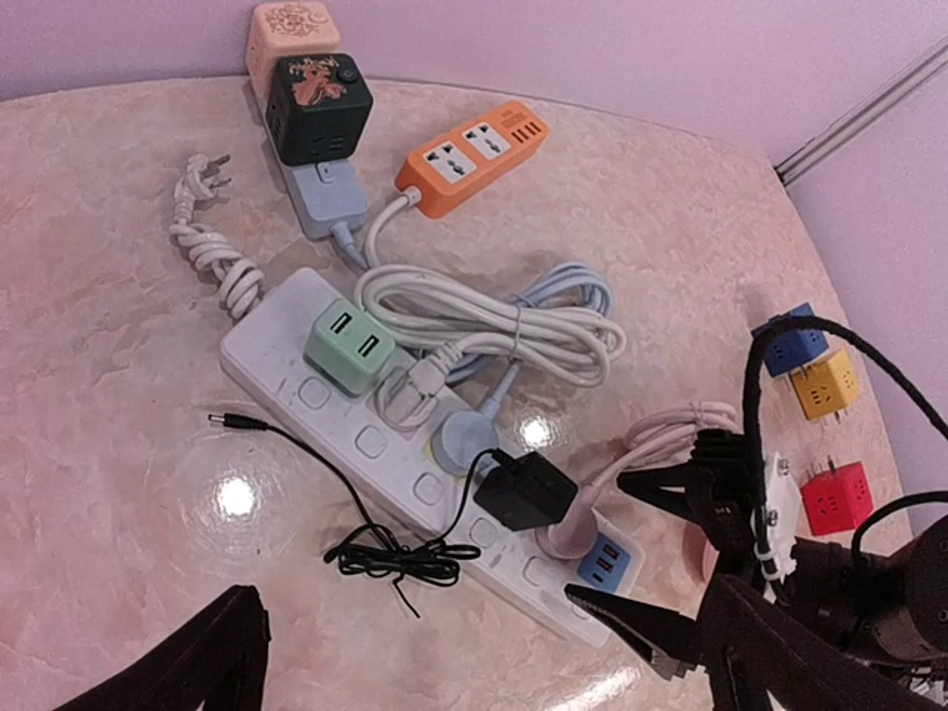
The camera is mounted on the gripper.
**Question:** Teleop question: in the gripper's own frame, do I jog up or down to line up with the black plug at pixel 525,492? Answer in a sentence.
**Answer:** To aim directly at the black plug at pixel 525,492, the end effector must shift, in its own frame, down.

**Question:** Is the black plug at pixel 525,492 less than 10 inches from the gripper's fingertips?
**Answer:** yes

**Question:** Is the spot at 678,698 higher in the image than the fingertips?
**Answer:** No.

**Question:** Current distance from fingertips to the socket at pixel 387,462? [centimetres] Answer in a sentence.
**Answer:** Measured at the fingertips, my distance to the socket at pixel 387,462 is 19.8 centimetres.

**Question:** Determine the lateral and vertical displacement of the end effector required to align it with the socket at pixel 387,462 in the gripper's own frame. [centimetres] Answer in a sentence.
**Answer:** The in-plane displacement from the gripper axis to the socket at pixel 387,462 amounts to 4.9 centimetres to the left and 9.1 centimetres down.

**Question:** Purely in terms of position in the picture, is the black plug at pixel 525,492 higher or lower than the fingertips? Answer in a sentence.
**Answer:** The black plug at pixel 525,492 is higher in the picture.

